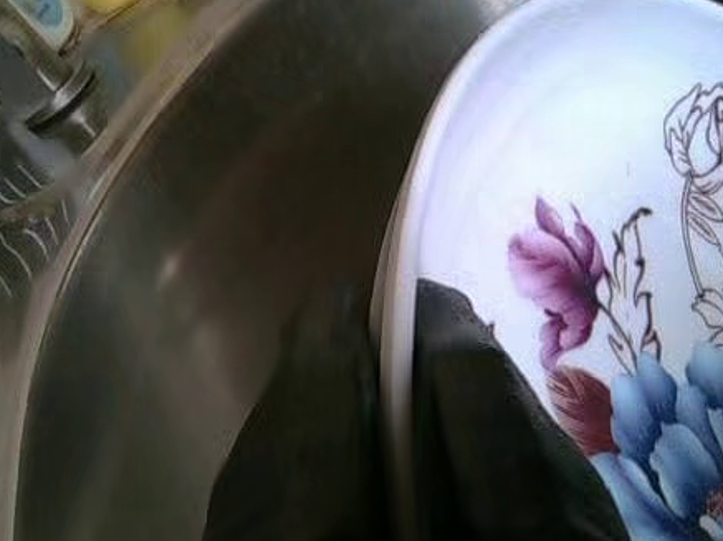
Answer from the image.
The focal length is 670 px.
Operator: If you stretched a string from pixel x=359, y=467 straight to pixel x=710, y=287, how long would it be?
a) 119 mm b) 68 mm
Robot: a
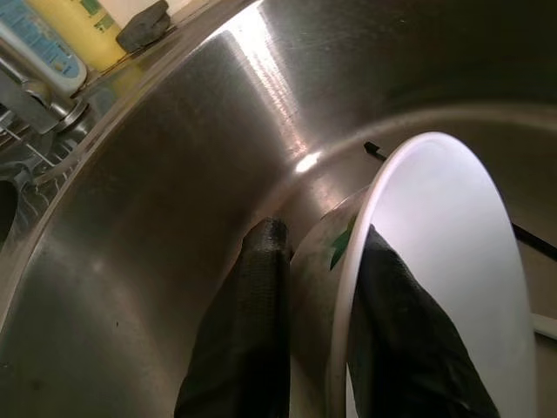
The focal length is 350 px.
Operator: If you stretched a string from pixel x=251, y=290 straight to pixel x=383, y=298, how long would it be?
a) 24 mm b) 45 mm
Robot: a
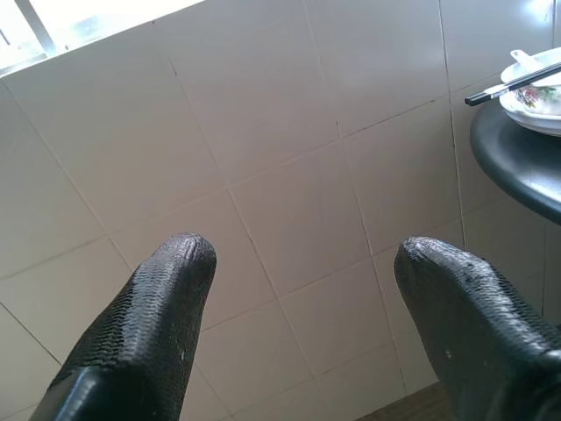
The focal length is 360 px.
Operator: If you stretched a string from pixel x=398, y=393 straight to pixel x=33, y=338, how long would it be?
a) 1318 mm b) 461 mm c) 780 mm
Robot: c
